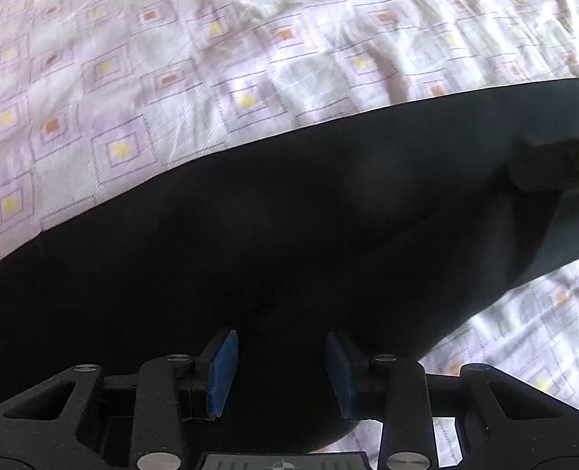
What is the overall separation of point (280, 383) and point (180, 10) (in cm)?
29.1

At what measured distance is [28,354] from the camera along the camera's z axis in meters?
0.192

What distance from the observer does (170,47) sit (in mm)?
288

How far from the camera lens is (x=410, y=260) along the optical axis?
0.219m

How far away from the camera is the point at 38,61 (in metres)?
0.288

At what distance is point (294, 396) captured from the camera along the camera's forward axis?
0.605 ft

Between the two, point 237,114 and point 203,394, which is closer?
point 203,394

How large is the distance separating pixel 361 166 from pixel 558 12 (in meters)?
0.334

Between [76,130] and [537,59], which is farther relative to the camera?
[537,59]

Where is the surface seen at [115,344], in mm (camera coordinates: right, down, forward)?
(-89, 56, 199)

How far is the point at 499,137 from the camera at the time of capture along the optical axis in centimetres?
25.5

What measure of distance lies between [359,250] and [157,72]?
0.622 feet

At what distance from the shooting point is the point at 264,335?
196mm

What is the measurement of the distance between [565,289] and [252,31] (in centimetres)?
28.7

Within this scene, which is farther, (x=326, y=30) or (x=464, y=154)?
(x=326, y=30)

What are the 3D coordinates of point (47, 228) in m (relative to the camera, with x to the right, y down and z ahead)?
(-0.152, -0.005, 0.236)

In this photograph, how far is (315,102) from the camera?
0.890ft
